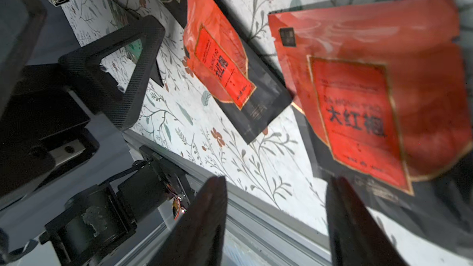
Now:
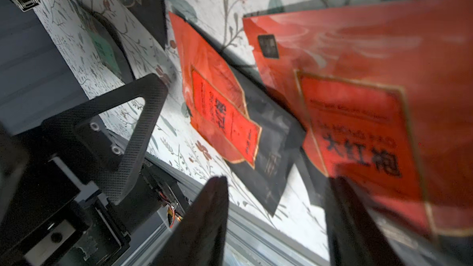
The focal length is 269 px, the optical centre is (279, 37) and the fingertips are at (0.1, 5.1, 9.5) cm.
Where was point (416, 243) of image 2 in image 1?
[396, 197]
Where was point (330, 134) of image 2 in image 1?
[332, 106]
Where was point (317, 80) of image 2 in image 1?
[325, 62]
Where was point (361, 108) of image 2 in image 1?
[357, 82]
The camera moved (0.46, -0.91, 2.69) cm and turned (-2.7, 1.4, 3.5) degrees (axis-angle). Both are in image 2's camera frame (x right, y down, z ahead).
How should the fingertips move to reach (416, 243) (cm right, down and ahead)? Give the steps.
Match in image 1: (396, 197)
Lens distortion: small
Without the rotation = (396, 197) rotated by (2.7, -1.4, -3.5) degrees = (394, 172)
Disparity in y = 172 - 243 = -71 px
Pixels from centre = 172 - 37 = 135 px
Depth = (focal length · move down - pixels from centre · move ahead) / disparity = (269 · (-0.91) - 135 · 2.69) / (-71) = (-244.79 - 363.15) / (-71) = -607.94 / (-71) = 8.6 cm
Right of the camera ≈ 4.4 cm
Down from the camera ≈ 6.1 cm
From the fingertips = (right, down, depth) - fingertips = (4.4, 6.1, 8.6) - (0.1, 5.1, 9.5) = (4.3, 1.0, -0.9) cm
Between the fingers? maybe
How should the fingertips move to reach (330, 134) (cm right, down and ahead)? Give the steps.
Match in image 1: (332, 106)
Lens distortion: small
Without the rotation = (332, 106) rotated by (2.7, -1.4, -3.5) degrees = (328, 89)
Disparity in y = 89 - 134 = -45 px
Pixels from centre = 89 - 37 = 52 px
Depth = (focal length · move down - pixels from centre · move ahead) / disparity = (269 · (-0.91) - 52 · 2.69) / (-45) = (-244.79 - 139.88) / (-45) = -384.67 / (-45) = 8.5 cm
Right of the camera ≈ 1.6 cm
Down from the camera ≈ 2.9 cm
From the fingertips = (right, down, depth) - fingertips = (1.6, 2.9, 8.5) - (0.1, 5.1, 9.5) = (1.5, -2.2, -1.0) cm
Between the fingers? no
